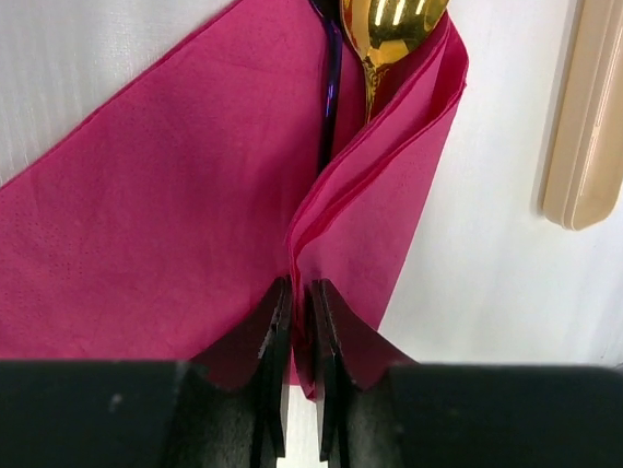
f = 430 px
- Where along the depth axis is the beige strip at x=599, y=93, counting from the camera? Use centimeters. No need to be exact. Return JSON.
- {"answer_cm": 22}
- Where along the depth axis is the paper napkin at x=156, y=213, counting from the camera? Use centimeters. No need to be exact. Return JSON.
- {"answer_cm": 14}
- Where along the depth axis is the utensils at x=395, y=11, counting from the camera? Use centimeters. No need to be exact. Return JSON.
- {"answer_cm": 14}
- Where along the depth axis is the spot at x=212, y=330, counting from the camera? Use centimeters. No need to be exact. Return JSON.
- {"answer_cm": 17}
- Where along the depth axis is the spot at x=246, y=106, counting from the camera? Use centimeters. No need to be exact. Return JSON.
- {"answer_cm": 15}
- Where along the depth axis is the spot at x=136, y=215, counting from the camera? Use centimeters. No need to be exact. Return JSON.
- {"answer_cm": 14}
